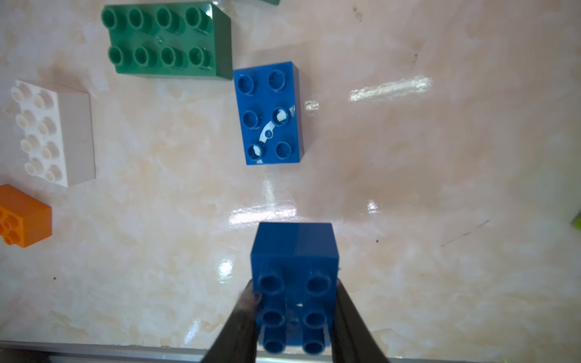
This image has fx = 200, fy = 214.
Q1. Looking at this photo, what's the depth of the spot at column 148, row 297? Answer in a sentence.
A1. The camera is separated from the spot at column 148, row 297 by 0.195 m.

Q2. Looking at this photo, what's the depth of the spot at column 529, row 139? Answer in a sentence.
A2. The camera is separated from the spot at column 529, row 139 by 0.106 m.

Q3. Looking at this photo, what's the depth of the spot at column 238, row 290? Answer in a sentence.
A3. The camera is separated from the spot at column 238, row 290 by 0.171 m.

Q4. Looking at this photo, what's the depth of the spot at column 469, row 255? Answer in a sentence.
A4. The camera is separated from the spot at column 469, row 255 by 0.128 m.

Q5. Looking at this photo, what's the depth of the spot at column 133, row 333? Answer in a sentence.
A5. The camera is separated from the spot at column 133, row 333 by 0.215 m.

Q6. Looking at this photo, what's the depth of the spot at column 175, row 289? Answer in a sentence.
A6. The camera is separated from the spot at column 175, row 289 by 0.185 m.

